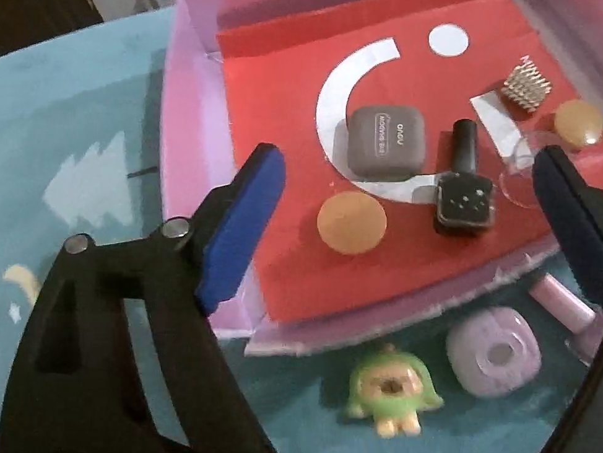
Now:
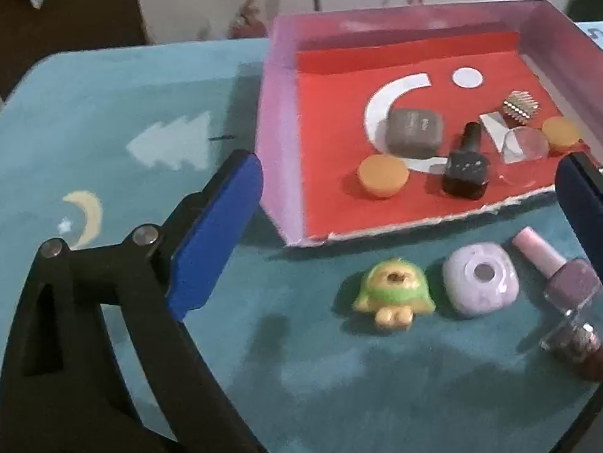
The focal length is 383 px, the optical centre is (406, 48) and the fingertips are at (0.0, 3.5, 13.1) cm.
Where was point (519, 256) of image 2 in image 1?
[539, 310]
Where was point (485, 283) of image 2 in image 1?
[502, 367]
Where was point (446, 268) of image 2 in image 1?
[451, 349]
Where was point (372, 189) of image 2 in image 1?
[339, 248]
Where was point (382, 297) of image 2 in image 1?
[378, 410]
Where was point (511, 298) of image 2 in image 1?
[534, 371]
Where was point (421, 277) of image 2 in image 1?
[422, 374]
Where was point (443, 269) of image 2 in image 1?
[448, 349]
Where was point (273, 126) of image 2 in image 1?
[191, 156]
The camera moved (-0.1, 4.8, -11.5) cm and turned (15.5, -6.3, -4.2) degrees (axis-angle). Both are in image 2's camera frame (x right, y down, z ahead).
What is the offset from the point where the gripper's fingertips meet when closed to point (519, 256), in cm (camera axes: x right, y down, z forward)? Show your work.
Same point in image 1: (539, 310)
Lens distortion: too large to triangulate
Depth ≈ 23.7 cm
Right of the camera ≈ 8.1 cm
Down from the camera ≈ 14.9 cm
Offset = (right, down, depth) − fingertips = (8.1, 14.9, 23.7) − (0.0, 3.5, 13.1) = (8.1, 11.4, 10.6) cm
Between the fingers? no
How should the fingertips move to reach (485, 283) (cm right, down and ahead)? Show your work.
Same point in image 1: (502, 367)
Lens distortion: too large to triangulate
Depth ≈ 19.9 cm
Right of the camera ≈ 4.8 cm
Down from the camera ≈ 14.4 cm
Offset = (right, down, depth) − fingertips = (4.8, 14.4, 19.9) − (0.0, 3.5, 13.1) = (4.8, 10.9, 6.8) cm
Between the fingers? no
